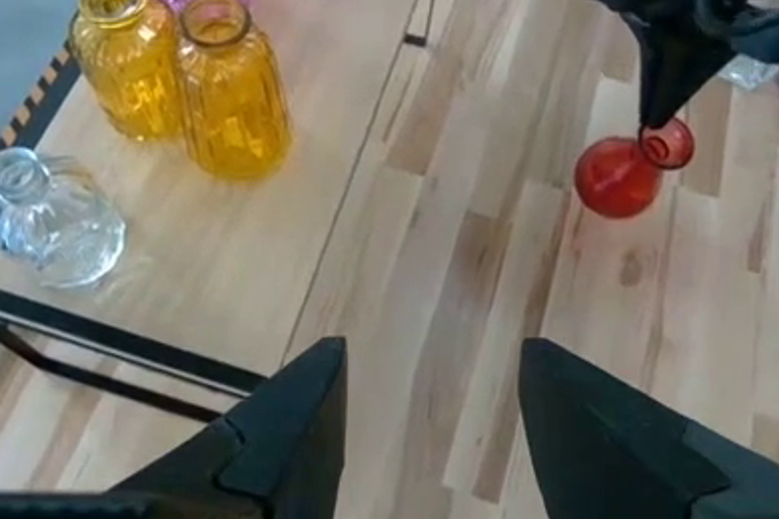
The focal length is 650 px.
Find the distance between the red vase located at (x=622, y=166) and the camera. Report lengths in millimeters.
about 500 mm
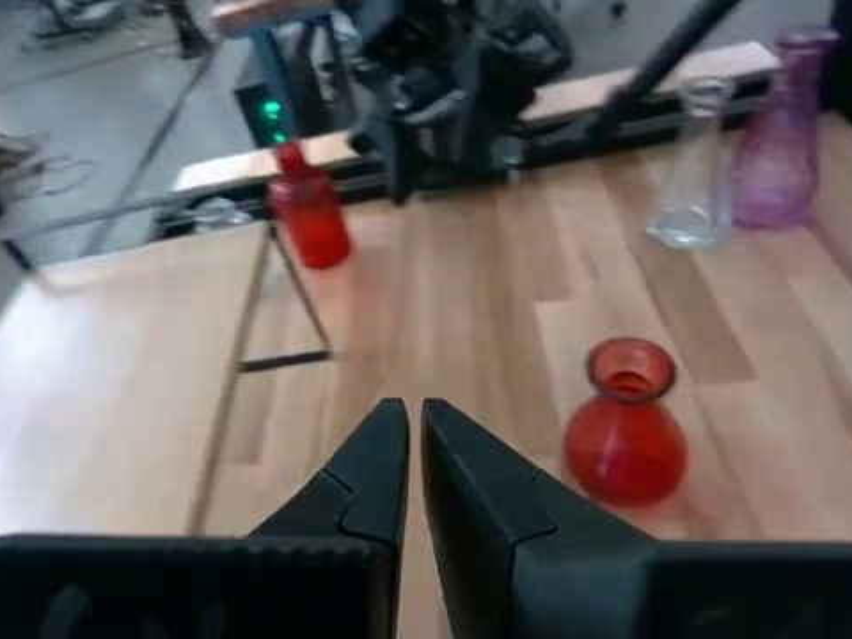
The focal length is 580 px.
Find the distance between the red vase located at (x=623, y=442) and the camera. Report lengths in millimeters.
about 312 mm
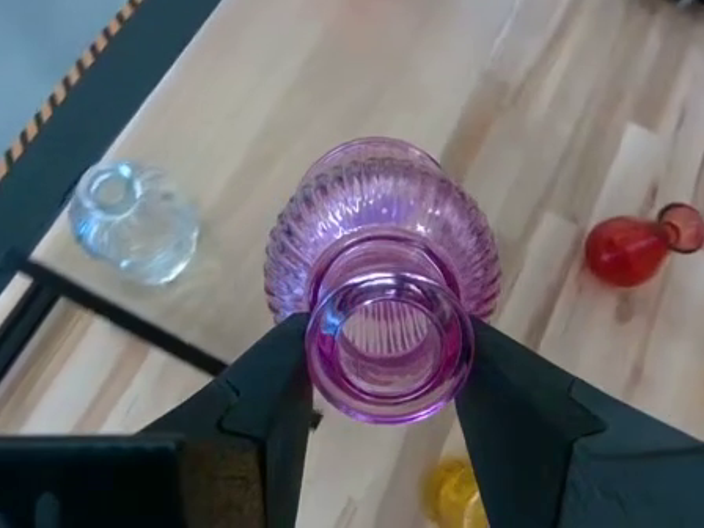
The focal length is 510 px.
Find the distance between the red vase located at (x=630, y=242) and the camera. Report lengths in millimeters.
about 450 mm
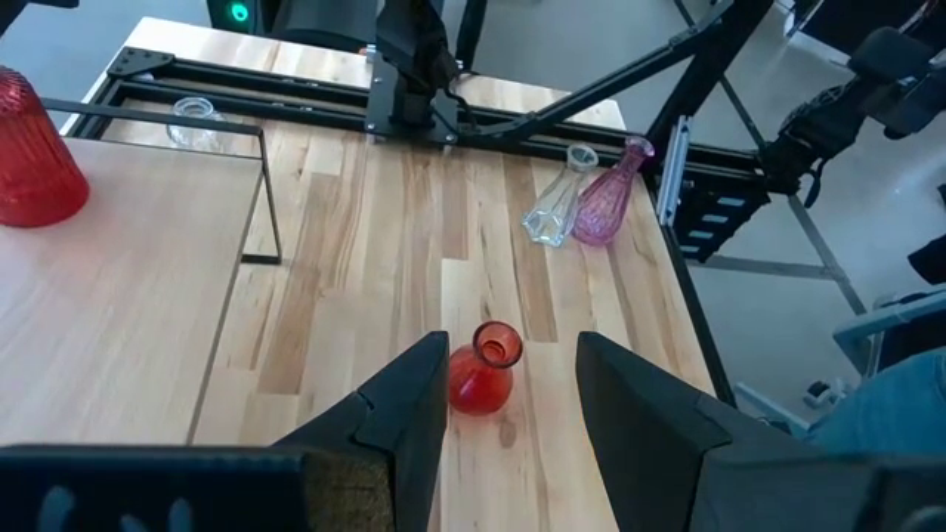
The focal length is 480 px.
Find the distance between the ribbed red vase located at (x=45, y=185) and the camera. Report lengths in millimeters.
about 316 mm
